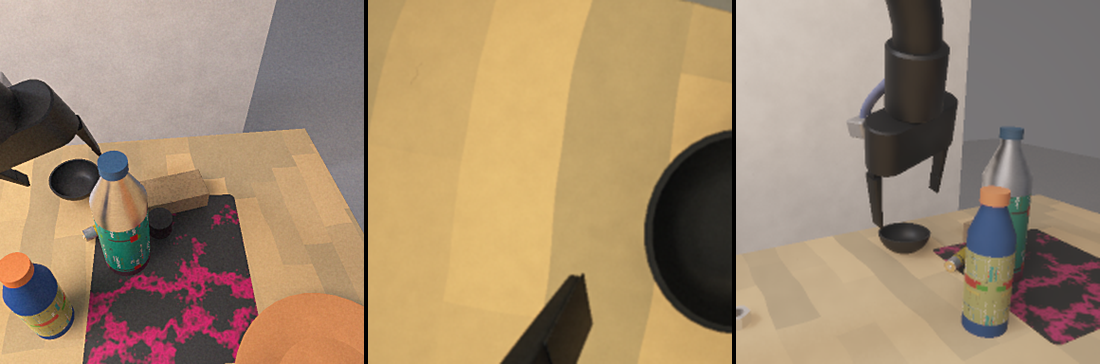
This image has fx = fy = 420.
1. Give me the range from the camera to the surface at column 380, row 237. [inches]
7.5 in
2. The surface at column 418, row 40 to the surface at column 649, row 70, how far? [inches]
4.4 in
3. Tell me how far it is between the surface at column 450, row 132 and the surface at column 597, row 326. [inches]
4.2 in
